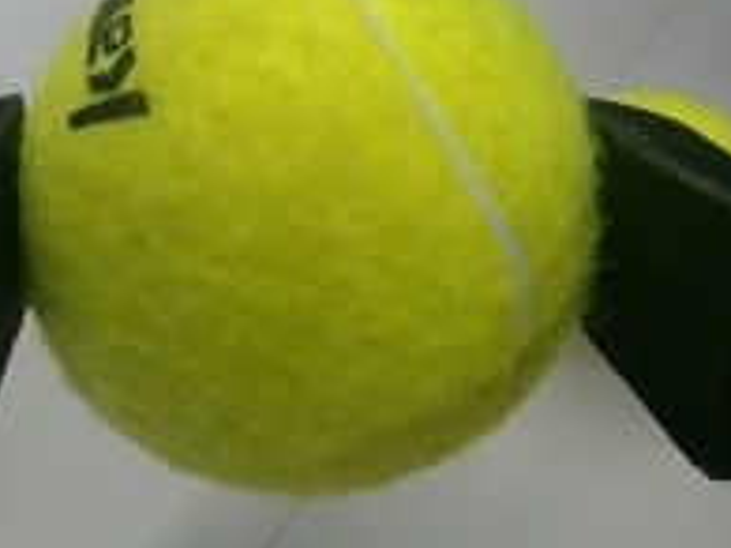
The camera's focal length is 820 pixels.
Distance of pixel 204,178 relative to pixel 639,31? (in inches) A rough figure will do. Around 12 inches.
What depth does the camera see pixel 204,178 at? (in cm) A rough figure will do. Around 8 centimeters.
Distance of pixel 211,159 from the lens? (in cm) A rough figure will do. Around 8 centimeters.
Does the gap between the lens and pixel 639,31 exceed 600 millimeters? No.
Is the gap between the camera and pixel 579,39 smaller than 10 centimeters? No.
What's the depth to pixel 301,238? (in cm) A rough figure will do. Around 8 centimeters.
